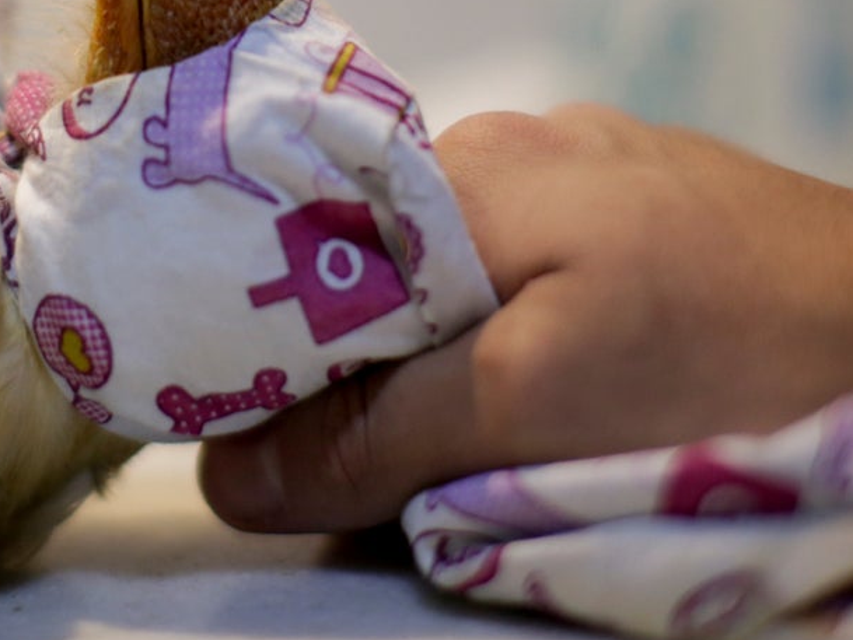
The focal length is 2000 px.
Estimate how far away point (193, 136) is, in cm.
38.8
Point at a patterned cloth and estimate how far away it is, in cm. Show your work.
Pixel: (234, 230)
Endpoints: (20, 301), (436, 167)
Span in pixels = √((436 - 20)² + (301 - 167)²) = 437 px
Real span ≈ 8.5 cm
Distance from the camera = focal length × real span / span in pixels = 2000 × 8.5 / 437 = 38.9 cm
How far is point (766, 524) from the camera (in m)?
0.352
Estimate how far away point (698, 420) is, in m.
0.372
